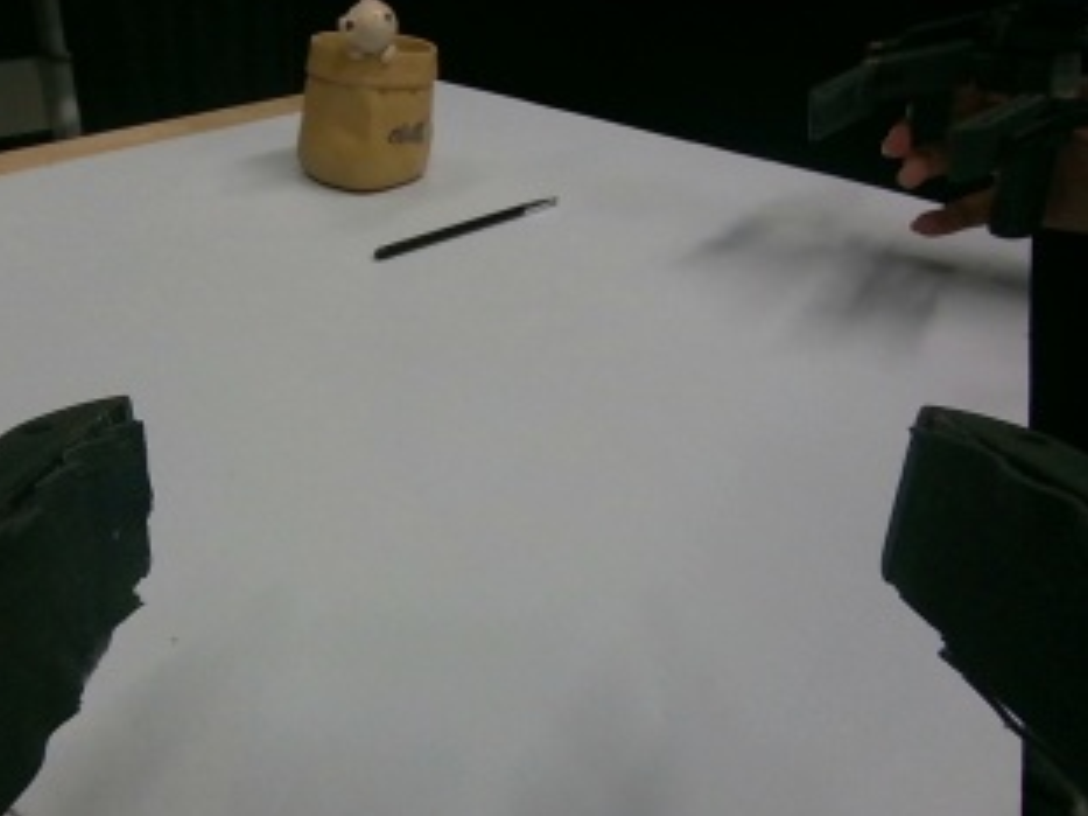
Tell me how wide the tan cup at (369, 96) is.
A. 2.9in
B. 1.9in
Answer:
A
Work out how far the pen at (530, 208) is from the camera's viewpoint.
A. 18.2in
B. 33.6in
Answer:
A
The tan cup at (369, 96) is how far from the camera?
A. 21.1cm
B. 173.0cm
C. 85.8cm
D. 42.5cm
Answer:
D
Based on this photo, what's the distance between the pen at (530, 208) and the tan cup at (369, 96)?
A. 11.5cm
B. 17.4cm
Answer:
A
